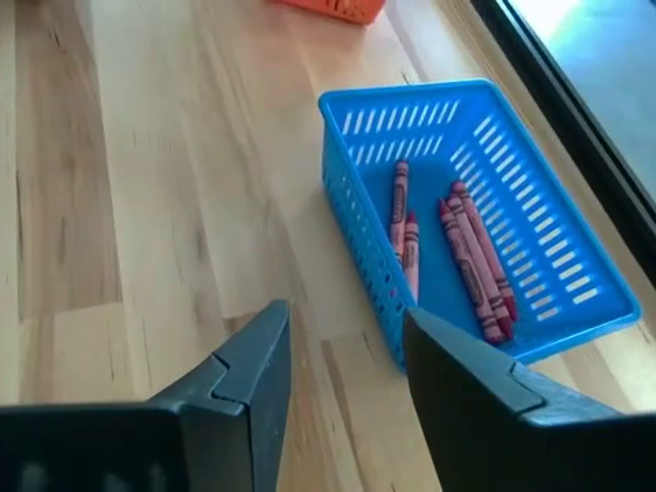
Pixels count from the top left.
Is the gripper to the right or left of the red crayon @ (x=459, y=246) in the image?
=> left
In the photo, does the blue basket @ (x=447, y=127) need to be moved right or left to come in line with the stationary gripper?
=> left
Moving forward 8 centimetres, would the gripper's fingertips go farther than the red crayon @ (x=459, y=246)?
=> no
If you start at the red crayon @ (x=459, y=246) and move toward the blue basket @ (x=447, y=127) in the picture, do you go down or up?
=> up
